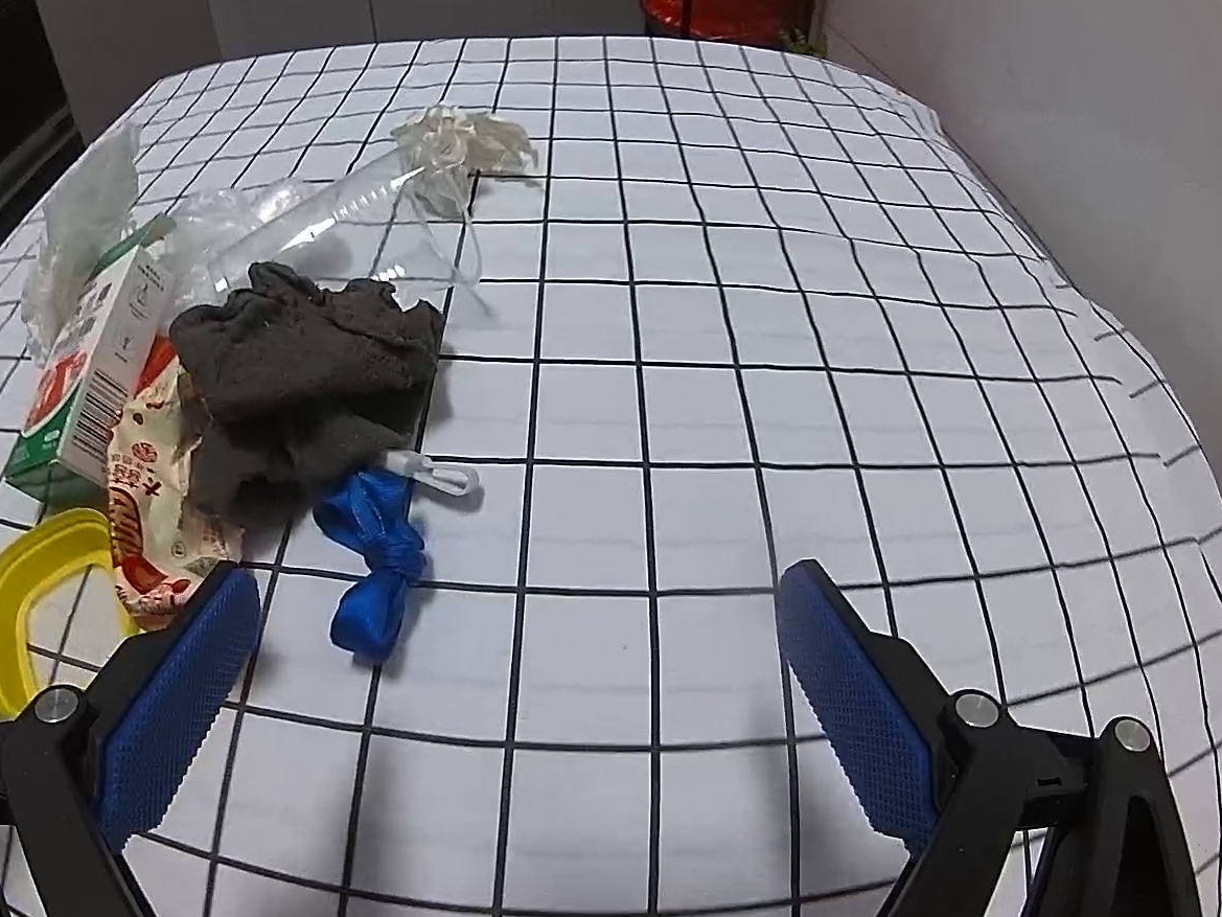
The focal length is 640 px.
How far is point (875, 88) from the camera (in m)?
0.442
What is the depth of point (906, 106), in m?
0.431
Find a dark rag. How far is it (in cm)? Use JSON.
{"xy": [307, 383], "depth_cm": 18.7}
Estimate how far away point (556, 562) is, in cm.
19.1
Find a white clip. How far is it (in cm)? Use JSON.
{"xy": [459, 482], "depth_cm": 20.7}
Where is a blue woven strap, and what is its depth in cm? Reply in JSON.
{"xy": [366, 514], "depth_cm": 18.9}
